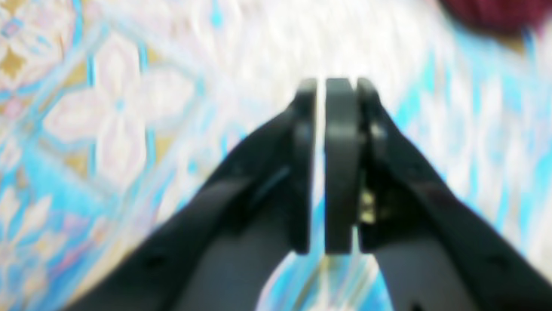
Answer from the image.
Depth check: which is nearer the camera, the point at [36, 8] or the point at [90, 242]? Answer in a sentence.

Between the point at [90, 242] and the point at [36, 8], the nearer to the camera turns out to be the point at [90, 242].

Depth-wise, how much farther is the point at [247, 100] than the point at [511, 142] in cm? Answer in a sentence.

The point at [247, 100] is farther from the camera than the point at [511, 142] by 3.2 cm.

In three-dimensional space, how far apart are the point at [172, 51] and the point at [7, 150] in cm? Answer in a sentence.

Going straight from the point at [172, 51] to the point at [7, 150] covers 10.6 cm.

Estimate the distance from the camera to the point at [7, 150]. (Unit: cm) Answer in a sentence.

The distance between the camera and the point at [7, 150] comes out to 25.3 cm.

